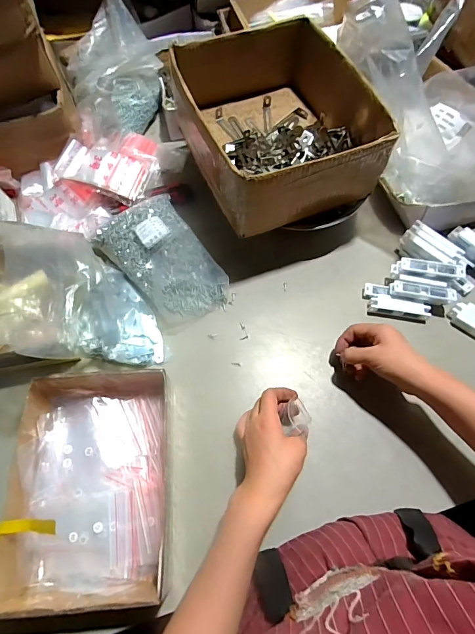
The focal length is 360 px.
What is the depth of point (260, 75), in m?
0.522
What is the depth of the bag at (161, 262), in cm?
59.3
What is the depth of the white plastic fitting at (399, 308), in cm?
58.5
